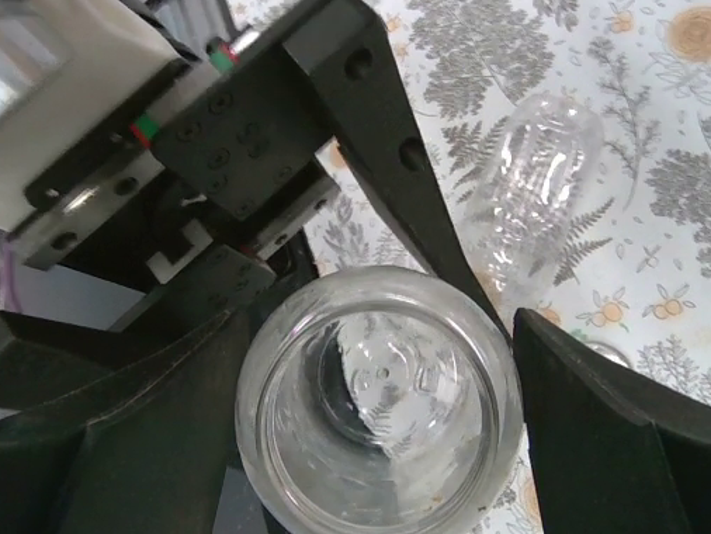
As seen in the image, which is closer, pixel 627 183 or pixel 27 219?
pixel 27 219

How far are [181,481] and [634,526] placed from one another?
2.95 inches

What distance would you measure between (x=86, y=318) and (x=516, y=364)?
23.65 inches

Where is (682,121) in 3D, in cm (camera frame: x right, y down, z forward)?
(21.8, -9.7, 35.1)

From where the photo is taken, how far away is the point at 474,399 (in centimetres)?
13.3

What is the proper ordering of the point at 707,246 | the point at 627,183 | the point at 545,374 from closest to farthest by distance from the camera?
the point at 545,374
the point at 707,246
the point at 627,183

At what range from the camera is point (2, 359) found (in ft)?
0.41

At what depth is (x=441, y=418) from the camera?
13.7 cm

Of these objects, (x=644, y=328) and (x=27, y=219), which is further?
(x=644, y=328)

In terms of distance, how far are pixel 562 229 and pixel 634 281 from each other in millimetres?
59

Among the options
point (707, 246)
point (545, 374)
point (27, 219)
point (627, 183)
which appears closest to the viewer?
point (545, 374)

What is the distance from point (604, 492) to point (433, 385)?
0.181 ft

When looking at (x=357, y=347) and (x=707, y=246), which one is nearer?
(x=357, y=347)

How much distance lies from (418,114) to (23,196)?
36.5 cm

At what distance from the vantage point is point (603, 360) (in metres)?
0.10

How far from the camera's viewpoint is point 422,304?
13.5 centimetres

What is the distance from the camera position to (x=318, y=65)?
12.2 cm

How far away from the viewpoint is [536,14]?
1.365 ft

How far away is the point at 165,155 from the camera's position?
13.2 cm

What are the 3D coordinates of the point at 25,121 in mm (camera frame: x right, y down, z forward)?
(-70, -31, 120)

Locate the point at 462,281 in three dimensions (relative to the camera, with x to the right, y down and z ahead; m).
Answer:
(0.033, 0.005, 0.170)

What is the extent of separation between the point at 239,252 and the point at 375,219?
0.915ft

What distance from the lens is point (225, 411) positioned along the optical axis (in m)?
0.13
